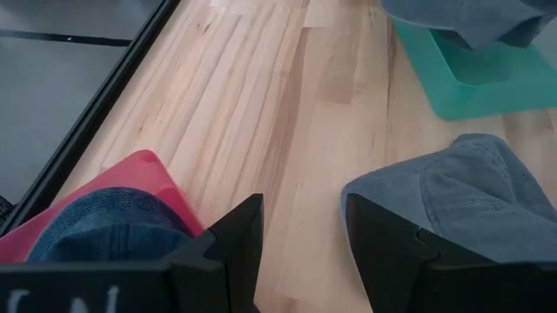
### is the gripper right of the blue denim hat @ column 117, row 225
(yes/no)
yes

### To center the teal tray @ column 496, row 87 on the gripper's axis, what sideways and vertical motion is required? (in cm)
right by 21.5, up by 2.7

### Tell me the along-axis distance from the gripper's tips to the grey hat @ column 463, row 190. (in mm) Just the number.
130

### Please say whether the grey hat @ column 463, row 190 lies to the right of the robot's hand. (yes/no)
yes

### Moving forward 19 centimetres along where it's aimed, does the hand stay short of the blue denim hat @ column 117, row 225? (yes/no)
no

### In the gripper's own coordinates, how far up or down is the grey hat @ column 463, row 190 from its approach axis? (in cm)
down by 5.7

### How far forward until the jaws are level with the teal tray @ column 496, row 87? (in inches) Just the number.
8.1

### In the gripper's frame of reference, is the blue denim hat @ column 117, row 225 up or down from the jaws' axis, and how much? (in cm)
down by 6.0

